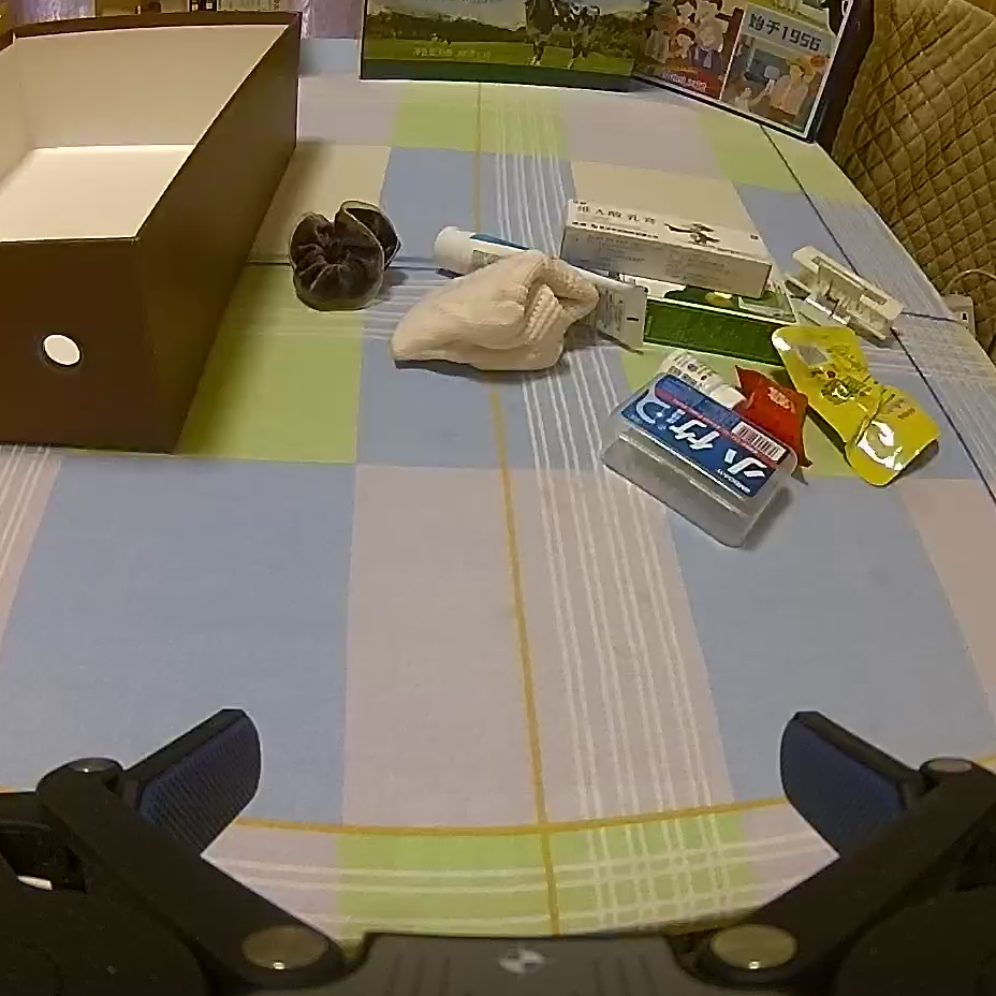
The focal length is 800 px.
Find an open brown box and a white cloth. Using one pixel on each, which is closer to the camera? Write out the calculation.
Open brown box: at (4, 271), depth ≈ 25.3 cm
White cloth: at (489, 315), depth ≈ 37.3 cm
Depths: 25.3 < 37.3
Closer to the camera: open brown box
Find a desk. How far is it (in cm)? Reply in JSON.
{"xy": [134, 529], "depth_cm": 31.0}
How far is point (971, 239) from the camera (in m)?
0.89
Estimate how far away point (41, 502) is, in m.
0.31
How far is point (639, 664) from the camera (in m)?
0.31
